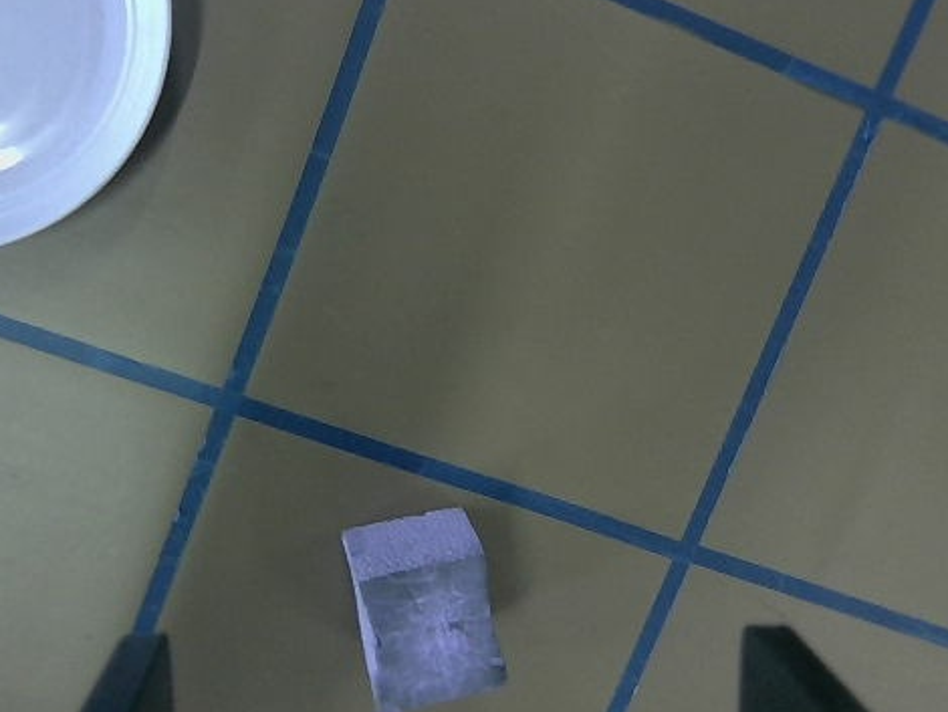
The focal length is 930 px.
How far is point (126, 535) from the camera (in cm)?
43.6
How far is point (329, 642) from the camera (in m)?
0.455
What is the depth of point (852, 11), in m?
0.438
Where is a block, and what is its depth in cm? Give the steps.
Location: (418, 567)
Endpoints: (407, 516), (442, 700)
Size in pixels = sqrt((442 - 407)**2 + (700 - 516)**2) = 187 px
Physical size ~ 8.2 cm
Distance from the camera = focal length * physical size / size in pixels = 930 * 8.2 / 187 = 40.8 cm
